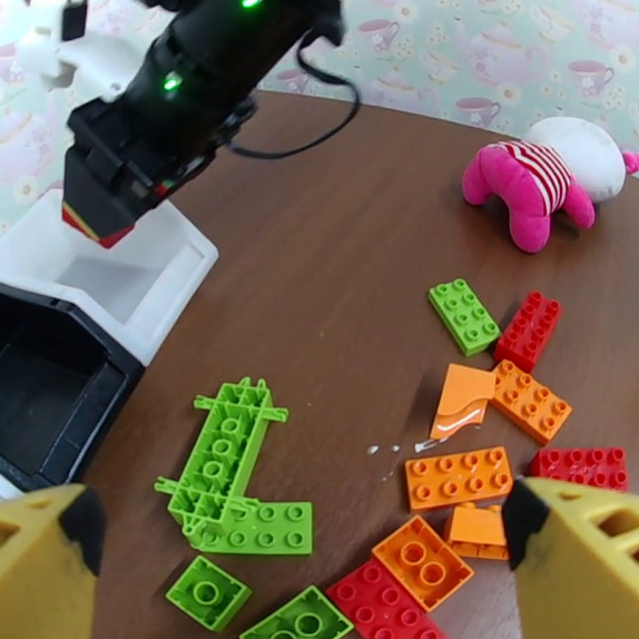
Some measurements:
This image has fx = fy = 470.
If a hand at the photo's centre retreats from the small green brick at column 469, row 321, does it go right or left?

left

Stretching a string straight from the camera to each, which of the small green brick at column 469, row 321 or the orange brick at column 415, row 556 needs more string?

the small green brick

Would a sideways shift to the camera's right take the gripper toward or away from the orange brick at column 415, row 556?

toward

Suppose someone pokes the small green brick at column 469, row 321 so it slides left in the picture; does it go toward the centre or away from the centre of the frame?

toward the centre

